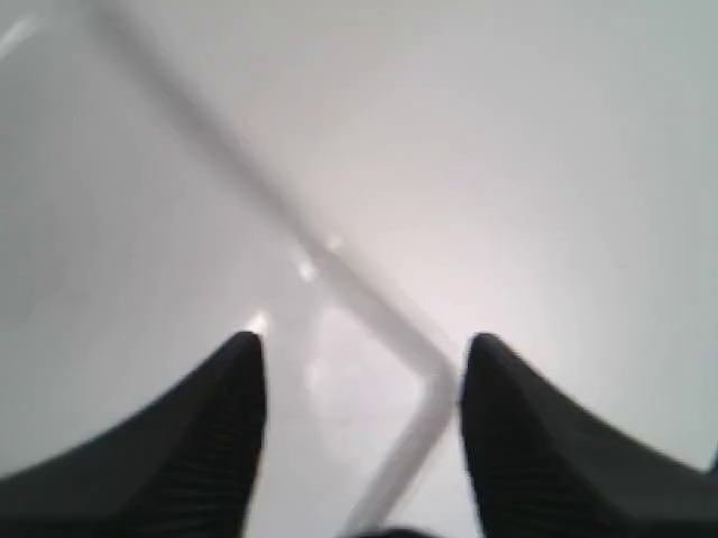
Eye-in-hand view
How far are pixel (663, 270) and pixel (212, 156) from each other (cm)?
29.7 cm.

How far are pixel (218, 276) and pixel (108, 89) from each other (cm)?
8.4 cm.

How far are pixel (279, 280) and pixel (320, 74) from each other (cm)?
9.4 cm.

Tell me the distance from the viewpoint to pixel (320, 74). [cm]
24.7 cm.

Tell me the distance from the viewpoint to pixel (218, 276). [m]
0.237 m.

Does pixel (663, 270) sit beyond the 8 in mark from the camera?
Yes.

